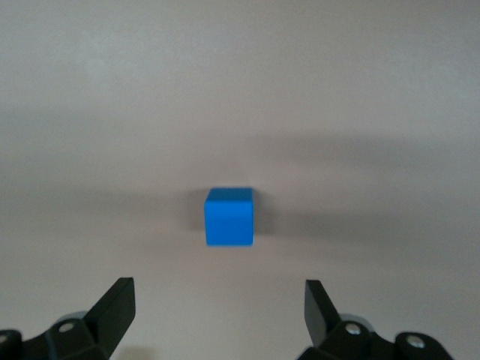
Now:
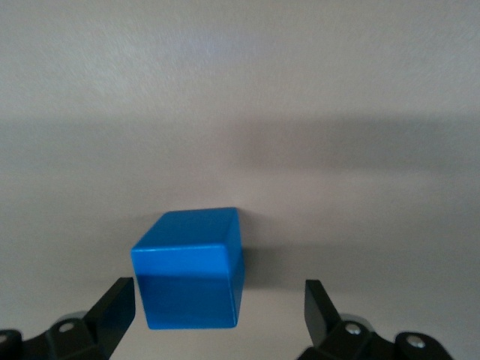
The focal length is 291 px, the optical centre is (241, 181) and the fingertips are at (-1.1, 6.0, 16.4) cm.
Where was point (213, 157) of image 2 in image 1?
[241, 156]
